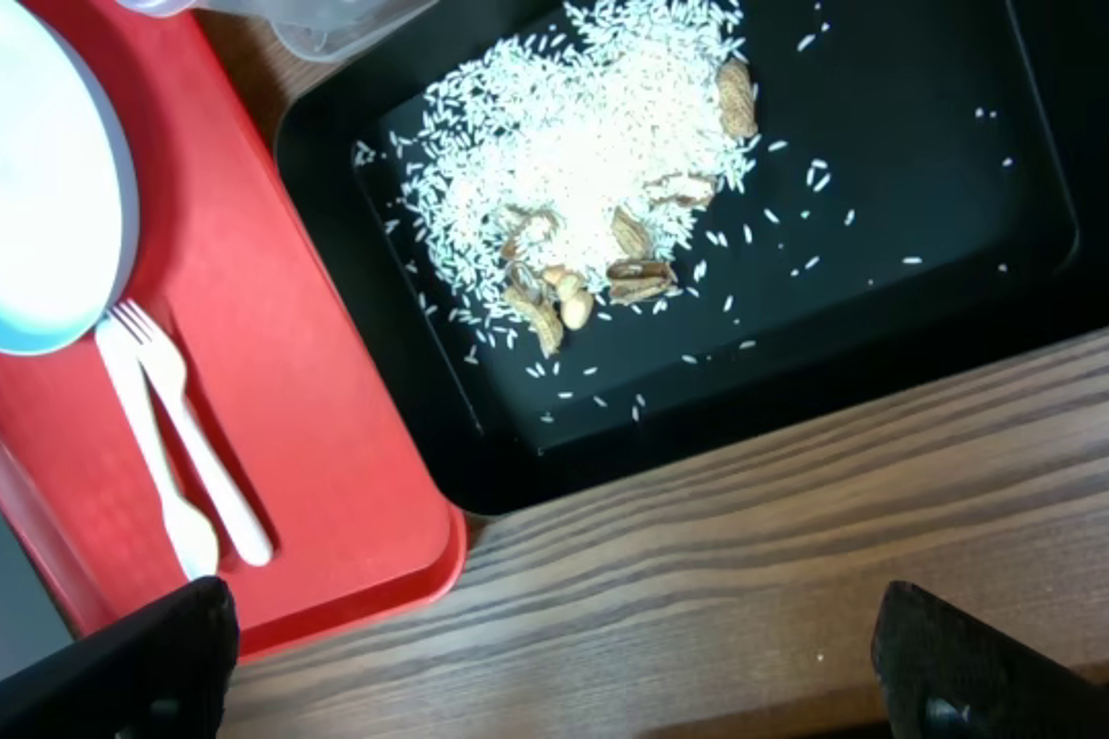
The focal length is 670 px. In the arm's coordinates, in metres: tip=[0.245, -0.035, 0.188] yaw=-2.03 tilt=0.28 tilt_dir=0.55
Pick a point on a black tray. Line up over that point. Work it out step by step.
Black tray: pixel (1046, 237)
Going straight down, the gripper lands at: (670, 326)
Error right in the picture: about 0.130 m
Error up in the picture: about 0.040 m
Picture right, in the arm's axes = (cos(yaw), sin(yaw)) = (cos(-2.03), sin(-2.03)) = (-0.443, -0.896)
Picture up, in the arm's axes = (-sin(yaw), cos(yaw)) = (0.896, -0.443)
Move = error right * picture right + error up * picture up = 0.130 * (-0.443, -0.896) + 0.040 * (0.896, -0.443) = (-0.022, -0.134) m
Target = tip + move = (0.245, -0.035) + (-0.022, -0.134) = (0.223, -0.169) m
Length of the move = sqrt((-0.022)^2 + (-0.134)^2) = 0.136 m
Lined up before the move (within 0.02 m)? 0.136 >= 0.02, so no
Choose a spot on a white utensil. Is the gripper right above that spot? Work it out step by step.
White utensil: pixel (157, 349)
Going straight down, the gripper lands at: (670, 326)
Error right in the picture: about -0.267 m
Error up in the picture: about -0.028 m
Picture right, in the arm's axes = (cos(yaw), sin(yaw)) = (cos(-2.03), sin(-2.03)) = (-0.443, -0.896)
Picture up, in the arm's axes = (-sin(yaw), cos(yaw)) = (0.896, -0.443)
Move = error right * picture right + error up * picture up = -0.267 * (-0.443, -0.896) + (-0.028) * (0.896, -0.443) = (0.093, 0.252) m
Target = tip + move = (0.245, -0.035) + (0.093, 0.252) = (0.338, 0.217) m
Length of the move = sqrt(0.093^2 + 0.252^2) = 0.269 m
Lined up (within 0.02 m)? 0.269 >= 0.02, so no
